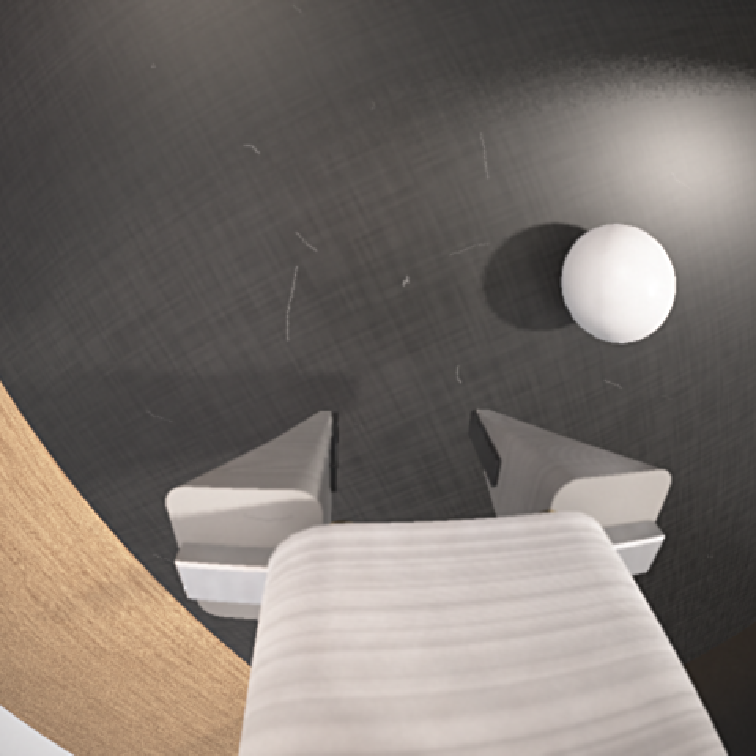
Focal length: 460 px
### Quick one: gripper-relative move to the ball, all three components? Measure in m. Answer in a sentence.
The move is 0.063 meters right, 0.042 meters up and 0.004 meters forward.

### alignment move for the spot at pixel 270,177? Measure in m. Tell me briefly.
Move the gripper 0.042 meters left and 0.068 meters up.

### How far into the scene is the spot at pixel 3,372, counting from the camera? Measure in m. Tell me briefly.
Roughly 0.170 meters.

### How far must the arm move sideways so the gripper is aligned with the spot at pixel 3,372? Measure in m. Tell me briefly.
Roughly 0.179 meters left for the spot at pixel 3,372.

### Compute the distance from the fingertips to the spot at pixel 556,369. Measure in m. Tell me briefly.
Estimated at 0.077 meters.

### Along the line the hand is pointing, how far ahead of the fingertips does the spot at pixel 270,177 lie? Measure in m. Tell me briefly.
The spot at pixel 270,177: 0.044 meters.

